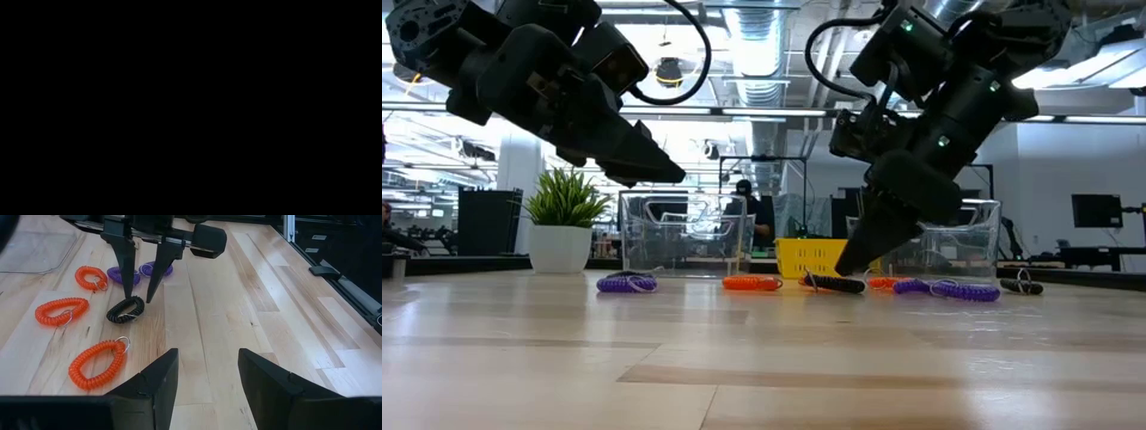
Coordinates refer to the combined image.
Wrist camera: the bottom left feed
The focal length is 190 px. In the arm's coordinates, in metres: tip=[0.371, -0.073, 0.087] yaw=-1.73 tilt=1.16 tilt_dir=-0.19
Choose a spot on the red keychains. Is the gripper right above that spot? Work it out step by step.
Red keychains: pixel (61, 311)
Where the gripper would land: (196, 424)
Error right in the image ~ -0.179 m
Error up in the image ~ 0.130 m
Image right, in the arm's axes = (cos(yaw), sin(yaw)) = (cos(-1.73), sin(-1.73)) = (-0.159, -0.987)
Image up, in the arm's axes = (-sin(yaw), cos(yaw)) = (0.987, -0.159)
Move = error right * image right + error up * image up = -0.179 * (-0.159, -0.987) + 0.130 * (0.987, -0.159) = (0.157, 0.156) m
Target = tip + move = (0.371, -0.073) + (0.157, 0.156) = (0.528, 0.083) m
Length of the move = sqrt(0.157**2 + 0.156**2) = 0.221 m
Lined up (within 0.02 m)? 0.221 >= 0.02, so no
